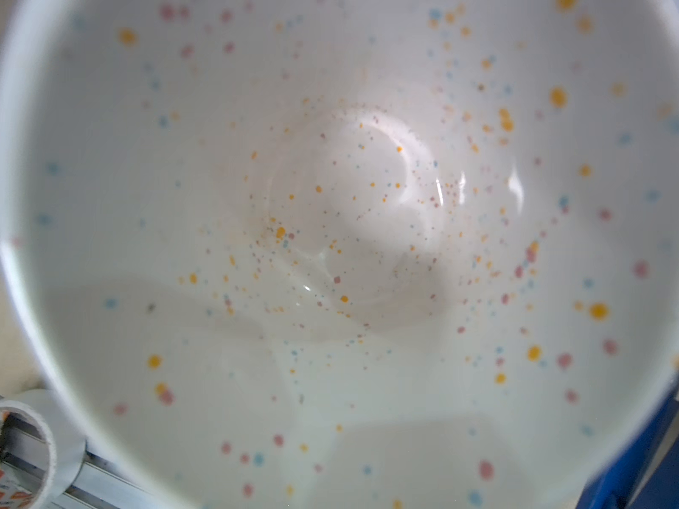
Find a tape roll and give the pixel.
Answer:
(4, 444)

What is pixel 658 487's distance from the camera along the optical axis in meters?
0.151

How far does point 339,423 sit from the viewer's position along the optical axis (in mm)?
59

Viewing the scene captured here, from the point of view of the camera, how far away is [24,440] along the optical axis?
28.2cm

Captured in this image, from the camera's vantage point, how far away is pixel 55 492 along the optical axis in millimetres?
254

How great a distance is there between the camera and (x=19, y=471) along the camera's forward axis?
0.921 ft

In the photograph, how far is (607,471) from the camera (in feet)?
0.570

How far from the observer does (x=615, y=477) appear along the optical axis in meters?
0.172

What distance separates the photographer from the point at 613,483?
0.172 meters

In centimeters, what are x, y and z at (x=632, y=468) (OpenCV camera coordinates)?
(18.0, 12.3, 16.9)

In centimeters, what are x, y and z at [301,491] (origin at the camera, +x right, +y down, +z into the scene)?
(-0.6, 3.7, 4.9)
